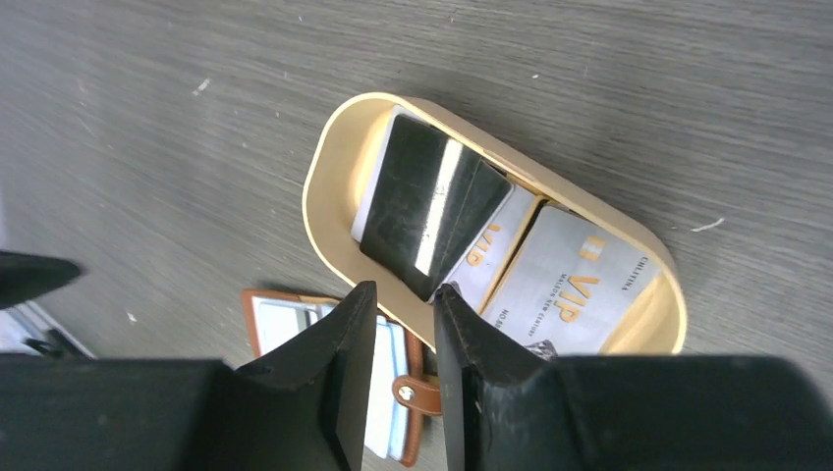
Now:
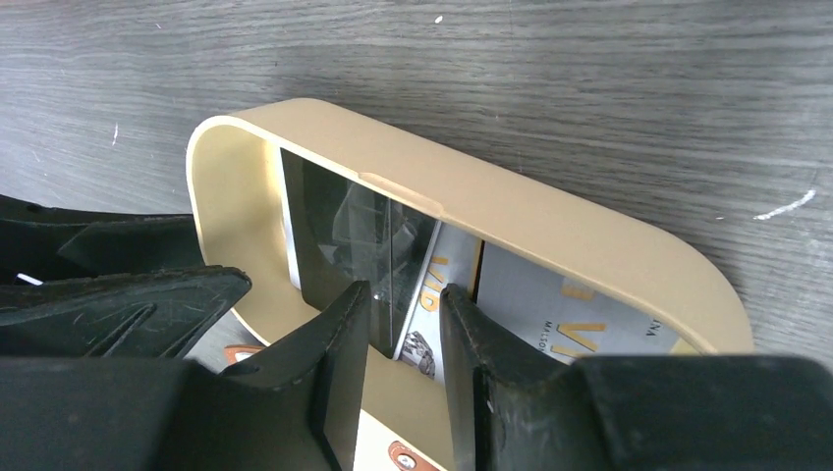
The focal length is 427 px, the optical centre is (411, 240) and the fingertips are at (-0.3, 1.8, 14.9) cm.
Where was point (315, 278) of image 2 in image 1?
[376, 234]
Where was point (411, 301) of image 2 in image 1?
[460, 257]
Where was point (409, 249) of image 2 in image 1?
[475, 215]
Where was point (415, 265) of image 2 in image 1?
[475, 227]
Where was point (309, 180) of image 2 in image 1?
[409, 155]
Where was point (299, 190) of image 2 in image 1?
[394, 160]
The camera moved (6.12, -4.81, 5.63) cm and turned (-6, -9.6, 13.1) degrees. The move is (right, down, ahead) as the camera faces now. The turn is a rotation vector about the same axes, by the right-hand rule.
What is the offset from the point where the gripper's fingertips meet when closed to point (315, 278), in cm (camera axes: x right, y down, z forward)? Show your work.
Same point in image 1: (376, 234)
Lens distortion: small
Without the rotation = (376, 234) rotated by (6, 9.6, -13.1) degrees = (442, 189)
Disparity in x = 442 - 315 = 127 px
Pixels from centre = 442 - 411 = 31 px
Depth = (focal length * move right - pixels from centre * move ahead) / disparity = (427 * 6.12 - 31 * 5.63) / 127 = (2613.24 - 174.53) / 127 = 2438.71 / 127 = 19.2 cm
Right of the camera = (x - centre x) * depth / focal length = (315 - 411) * 19.2 / 427 = -4.3 cm
Down from the camera = (y - centre y) * depth / focal length = (278 - 240) * 19.2 / 427 = 1.7 cm
From the fingertips = (right, down, depth) - fingertips = (-4.3, 1.7, 19.2) - (-0.3, 1.8, 14.9) = (-4.0, -0.1, 4.3) cm
Would closing now pinch that exact spot? no
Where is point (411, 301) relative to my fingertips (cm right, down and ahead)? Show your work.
Same point in image 1: (460, 257)
Lens distortion: small
Without the rotation = (460, 257) rotated by (6, 9.6, -13.1) degrees = (532, 192)
Disparity in x = 532 - 411 = 121 px
Pixels from centre = 532 - 411 = 121 px
Depth = (focal length * move right - pixels from centre * move ahead) / disparity = (427 * 6.12 - 121 * 5.63) / 121 = (2613.24 - 681.23) / 121 = 1932.01 / 121 = 16.0 cm
Right of the camera = (x - centre x) * depth / focal length = (411 - 411) * 16.0 / 427 = 0.0 cm
Down from the camera = (y - centre y) * depth / focal length = (301 - 240) * 16.0 / 427 = 2.3 cm
From the fingertips = (right, down, depth) - fingertips = (0.0, 2.3, 16.0) - (-0.3, 1.8, 14.9) = (0.3, 0.5, 1.1) cm
Would closing now pinch that exact spot? maybe
